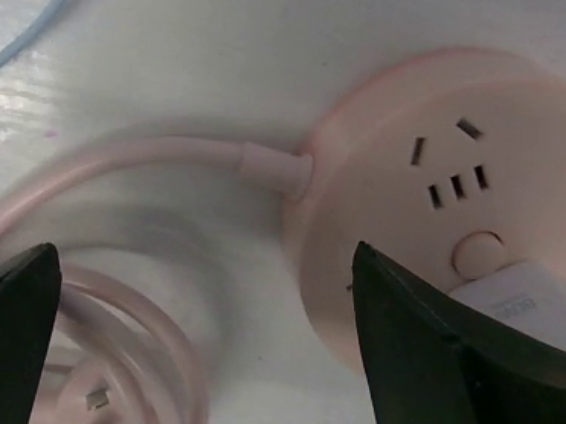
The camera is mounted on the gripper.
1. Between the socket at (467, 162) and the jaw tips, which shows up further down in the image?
The jaw tips
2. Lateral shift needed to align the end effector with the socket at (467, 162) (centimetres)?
6.8 cm to the right
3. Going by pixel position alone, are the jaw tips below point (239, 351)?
No
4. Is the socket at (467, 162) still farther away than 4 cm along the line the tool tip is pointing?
No
